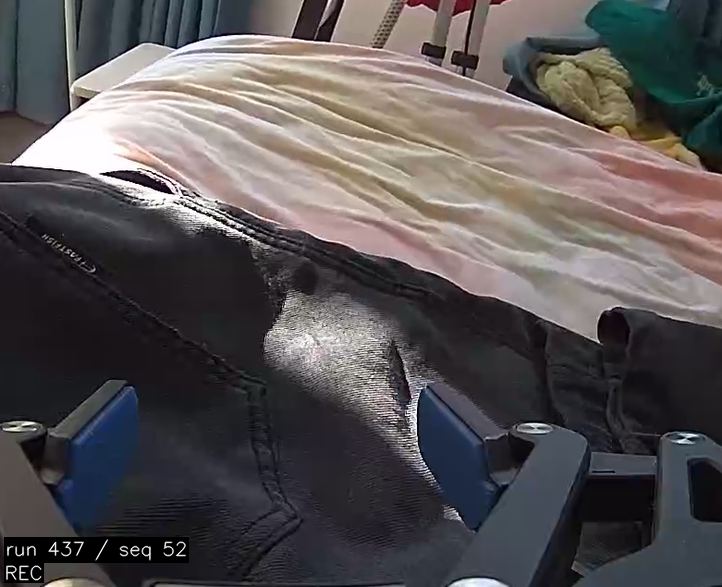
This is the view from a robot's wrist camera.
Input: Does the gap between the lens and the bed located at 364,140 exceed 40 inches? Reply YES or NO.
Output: NO
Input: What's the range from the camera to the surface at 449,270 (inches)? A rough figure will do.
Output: The z-distance from the camera to the surface at 449,270 is 18 inches.
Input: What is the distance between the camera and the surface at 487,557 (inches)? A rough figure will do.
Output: The range from the camera to the surface at 487,557 is 3 inches.
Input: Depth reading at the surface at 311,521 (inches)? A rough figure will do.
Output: The distance from the camera to the surface at 311,521 comes out to 9 inches.
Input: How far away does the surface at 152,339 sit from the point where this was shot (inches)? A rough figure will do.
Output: The z-distance from the camera to the surface at 152,339 is 11 inches.
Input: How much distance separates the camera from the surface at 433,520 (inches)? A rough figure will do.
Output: From the lens, the surface at 433,520 is about 10 inches away.
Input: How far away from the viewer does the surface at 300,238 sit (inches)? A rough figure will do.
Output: In camera coordinates, the surface at 300,238 has a depth of 14 inches.
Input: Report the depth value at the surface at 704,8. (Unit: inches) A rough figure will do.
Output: The camera sees the surface at 704,8 at a depth of 62 inches.
